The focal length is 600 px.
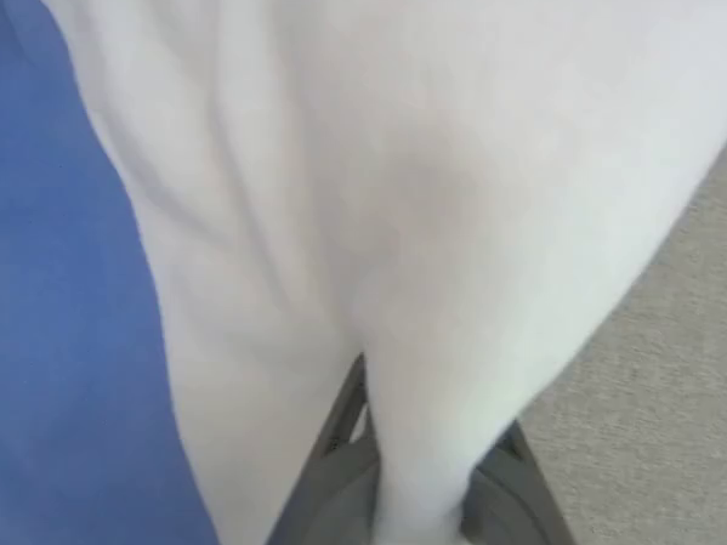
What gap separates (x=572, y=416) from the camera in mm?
182

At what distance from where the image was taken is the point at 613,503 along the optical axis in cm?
17.9

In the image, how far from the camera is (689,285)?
0.195 meters

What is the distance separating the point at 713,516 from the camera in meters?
0.183
